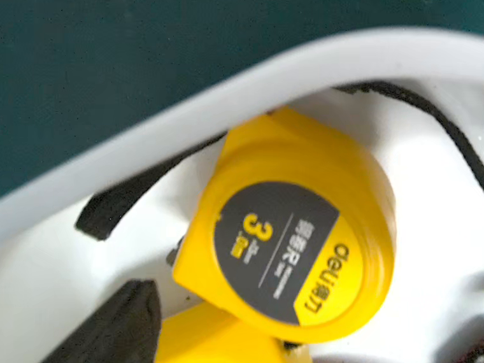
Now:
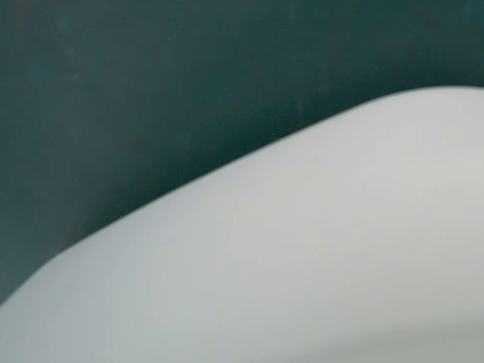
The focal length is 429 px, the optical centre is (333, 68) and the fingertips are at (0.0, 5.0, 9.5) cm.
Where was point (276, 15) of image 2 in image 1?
out of view
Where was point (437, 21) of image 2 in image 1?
out of view
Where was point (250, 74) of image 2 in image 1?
[251, 30]
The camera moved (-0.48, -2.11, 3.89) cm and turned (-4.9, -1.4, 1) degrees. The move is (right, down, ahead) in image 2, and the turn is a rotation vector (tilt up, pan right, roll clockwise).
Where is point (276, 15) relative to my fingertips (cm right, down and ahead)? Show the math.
In image 1: out of view, so can't triangulate
Depth by eye ≈ 8.0 cm
Right of the camera = (x − centre x) × depth / focal length = (276 − 333) × 8.0 / 429 = -1.1 cm
Down from the camera = (y − centre y) × depth / focal length = (15 − 68) × 8.0 / 429 = -1.0 cm
Offset = (right, down, depth) − fingertips = (-1.1, -1.0, 8.0) − (0.0, 5.0, 9.5) = (-1.1, -6.0, -1.5) cm
Would closing now pinch that exact spot? no
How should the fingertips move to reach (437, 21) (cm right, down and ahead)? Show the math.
In image 1: out of view, so can't triangulate
Depth by eye ≈ 7.8 cm
Right of the camera = (x − centre x) × depth / focal length = (437 − 333) × 7.8 / 429 = 1.9 cm
Down from the camera = (y − centre y) × depth / focal length = (21 − 68) × 7.8 / 429 = -0.9 cm
Offset = (right, down, depth) − fingertips = (1.9, -0.9, 7.8) − (0.0, 5.0, 9.5) = (1.9, -5.9, -1.7) cm
Would closing now pinch that exact spot? no
